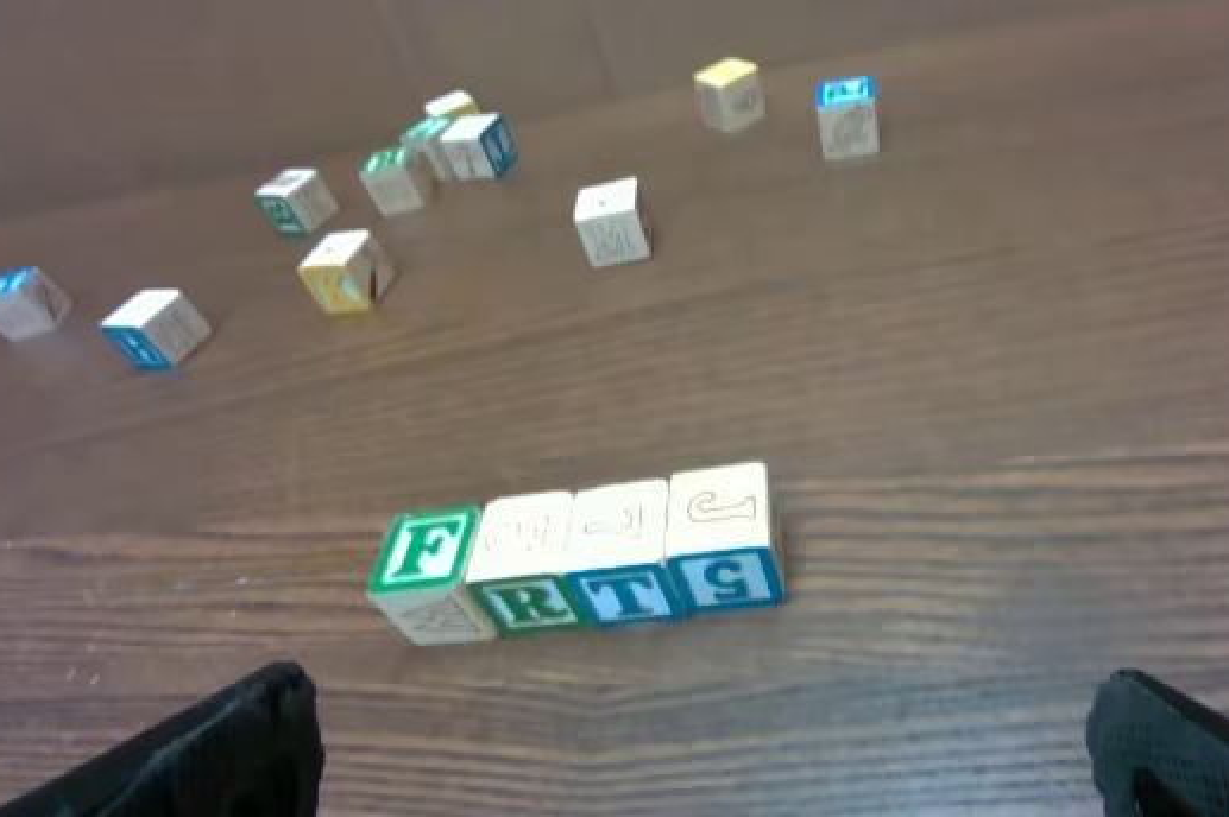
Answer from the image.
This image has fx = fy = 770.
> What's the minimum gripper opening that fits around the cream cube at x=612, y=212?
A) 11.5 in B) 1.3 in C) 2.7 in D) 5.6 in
B
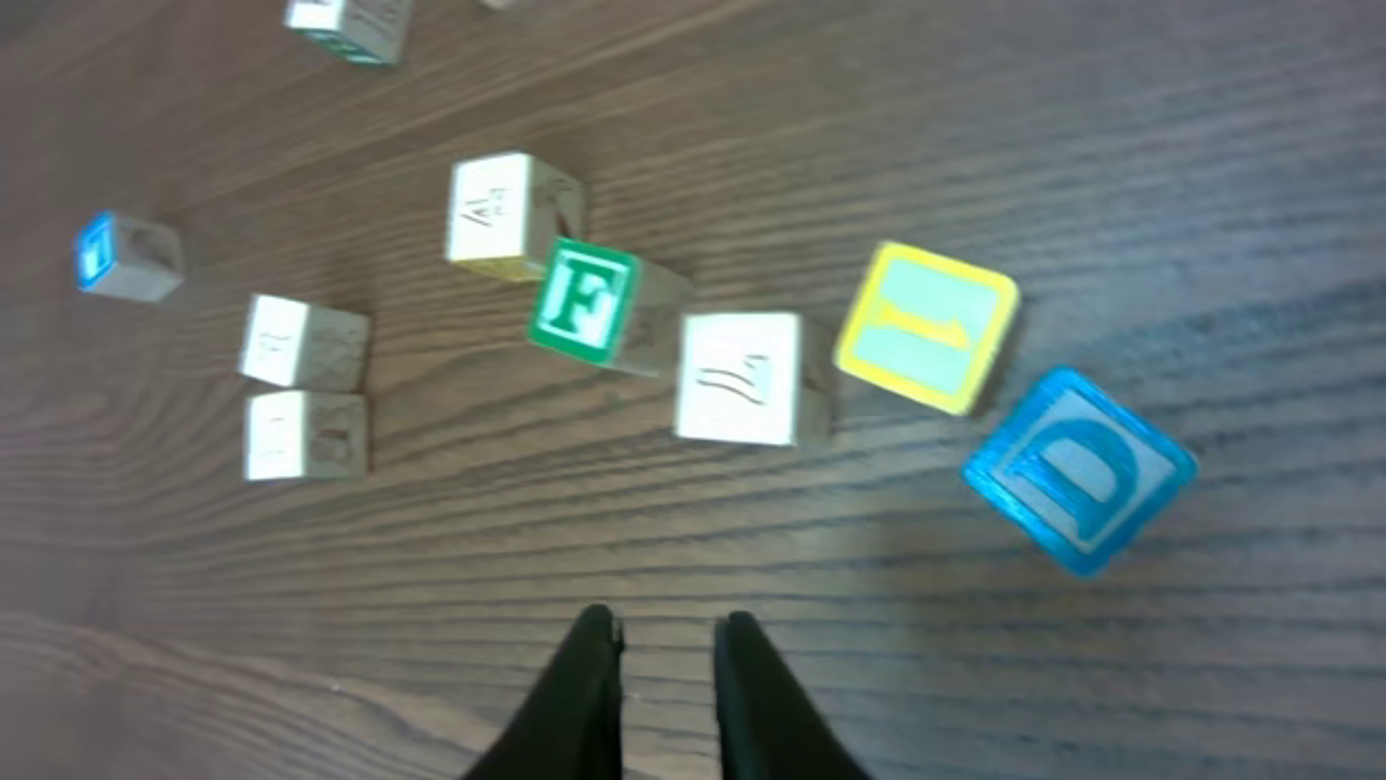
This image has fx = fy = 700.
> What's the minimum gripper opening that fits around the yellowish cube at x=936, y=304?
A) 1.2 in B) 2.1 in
A
